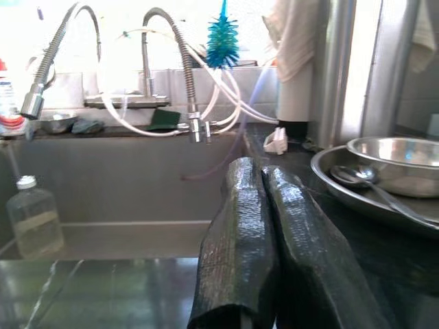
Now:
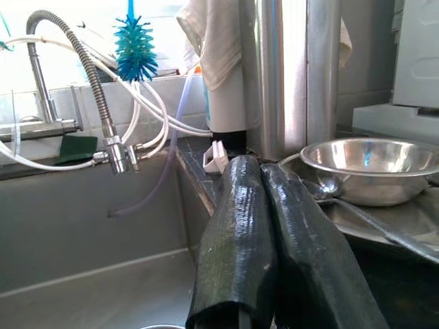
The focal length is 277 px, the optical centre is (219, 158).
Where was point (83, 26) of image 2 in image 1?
[184, 20]
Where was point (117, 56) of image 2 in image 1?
[207, 47]
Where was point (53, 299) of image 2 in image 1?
[131, 236]
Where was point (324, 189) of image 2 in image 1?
[361, 175]
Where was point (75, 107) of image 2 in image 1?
[168, 86]
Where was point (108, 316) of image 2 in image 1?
[169, 257]
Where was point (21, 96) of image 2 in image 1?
[131, 74]
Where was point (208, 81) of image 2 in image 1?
[280, 73]
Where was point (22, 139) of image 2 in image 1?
[127, 107]
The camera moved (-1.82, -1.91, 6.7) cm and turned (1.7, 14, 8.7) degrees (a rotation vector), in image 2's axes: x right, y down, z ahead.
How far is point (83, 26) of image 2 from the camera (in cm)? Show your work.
Same point in image 1: (184, 20)
Lens distortion: small
Without the rotation = (184, 20) rotated by (-1.7, -14, -8.7) degrees = (91, 33)
Shift in x = 91 - 83 = 8 px, too small to triangulate
Depth by eye ~ 45.8 cm
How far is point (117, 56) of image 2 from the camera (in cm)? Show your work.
Same point in image 1: (207, 47)
Lens distortion: small
Without the rotation = (207, 47) rotated by (-1.7, -14, -8.7) degrees = (121, 60)
Shift in x = 121 - 117 = 4 px, too small to triangulate
Depth by eye ~ 37.7 cm
